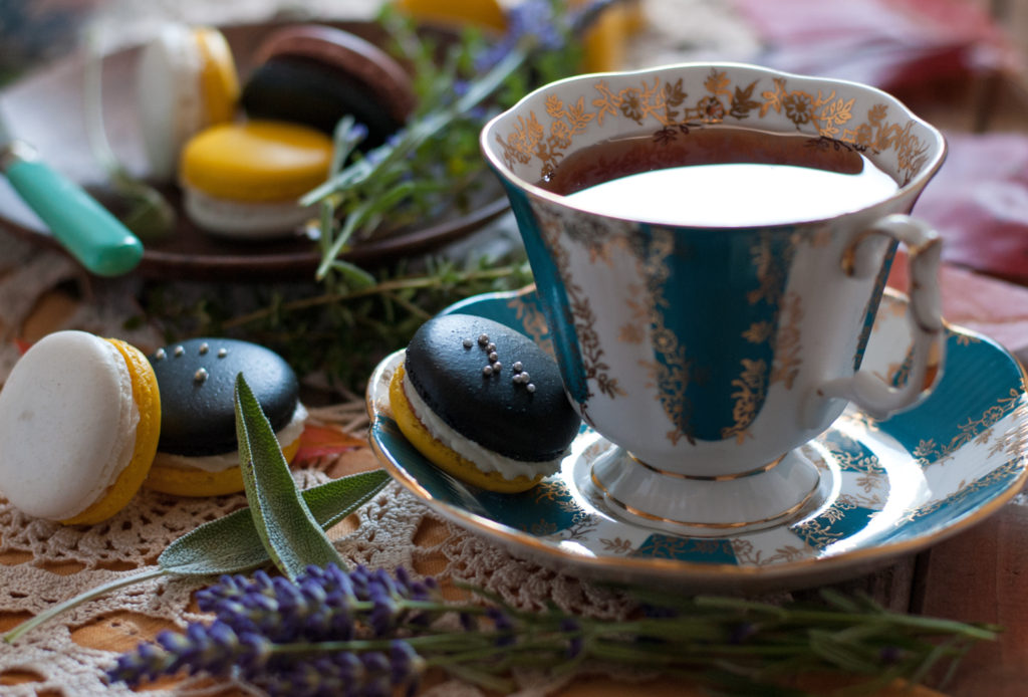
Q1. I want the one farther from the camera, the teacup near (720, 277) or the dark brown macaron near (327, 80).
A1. For the teacup near (720, 277) versus the dark brown macaron near (327, 80), the deeper object is the dark brown macaron.

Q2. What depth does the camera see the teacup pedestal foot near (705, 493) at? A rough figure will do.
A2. In camera coordinates, the teacup pedestal foot near (705, 493) has a depth of 0.28 meters.

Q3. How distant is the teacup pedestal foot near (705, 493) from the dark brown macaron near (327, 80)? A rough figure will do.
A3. In the real scene, the dark brown macaron near (327, 80) and the teacup pedestal foot near (705, 493) are separated by 0.20 meters, point to point.

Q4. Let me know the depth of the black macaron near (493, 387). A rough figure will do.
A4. The z-distance from the camera to the black macaron near (493, 387) is 0.28 meters.

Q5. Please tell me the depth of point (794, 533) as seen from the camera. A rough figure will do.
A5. The depth of point (794, 533) is 0.28 meters.

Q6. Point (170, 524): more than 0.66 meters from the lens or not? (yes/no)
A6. no

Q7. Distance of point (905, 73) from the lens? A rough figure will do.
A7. The image puts point (905, 73) at a depth of 0.48 meters.

